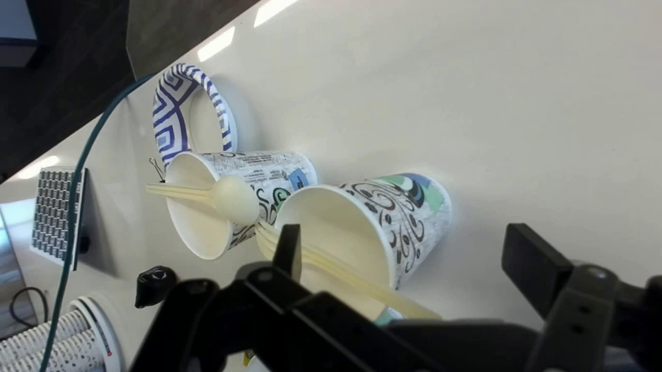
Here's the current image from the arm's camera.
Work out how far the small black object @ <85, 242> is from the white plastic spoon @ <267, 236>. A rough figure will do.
~81 cm
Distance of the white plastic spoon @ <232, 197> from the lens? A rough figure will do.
~26 cm
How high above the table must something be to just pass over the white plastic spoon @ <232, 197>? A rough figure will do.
~12 cm
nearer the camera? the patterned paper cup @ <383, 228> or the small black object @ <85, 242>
The patterned paper cup
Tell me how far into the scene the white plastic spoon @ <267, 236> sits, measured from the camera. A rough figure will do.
~25 cm
